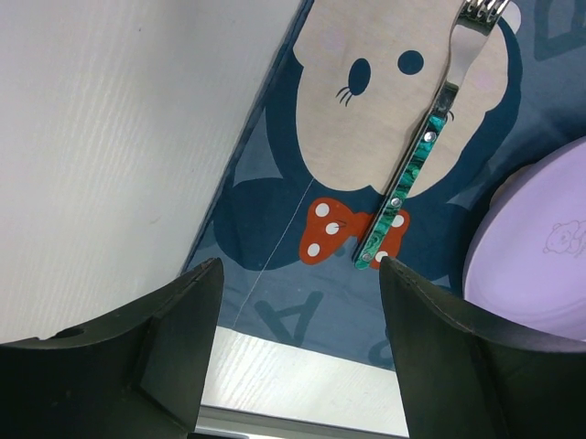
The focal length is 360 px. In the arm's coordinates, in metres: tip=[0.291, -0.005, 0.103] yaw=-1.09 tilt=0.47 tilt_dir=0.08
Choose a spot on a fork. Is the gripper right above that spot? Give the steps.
Fork: pixel (414, 172)
Going straight down, the gripper lands at: (275, 193)
Gap right in the image ≈ 0.088 m
Gap up in the image ≈ 0.011 m
Image right, in the arm's axes = (cos(yaw), sin(yaw)) = (cos(-1.09), sin(-1.09)) = (0.462, -0.887)
Image up, in the arm's axes = (-sin(yaw), cos(yaw)) = (0.887, 0.462)
Move = gap right * image right + gap up * image up = 0.088 * (0.462, -0.887) + 0.011 * (0.887, 0.462) = (0.050, -0.073) m
Goal = tip + move = (0.291, -0.005) + (0.050, -0.073) = (0.341, -0.078) m
Length of the move = sqrt(0.050^2 + (-0.073)^2) = 0.088 m
Lined up (within 0.02 m)? 0.088 >= 0.02, so no
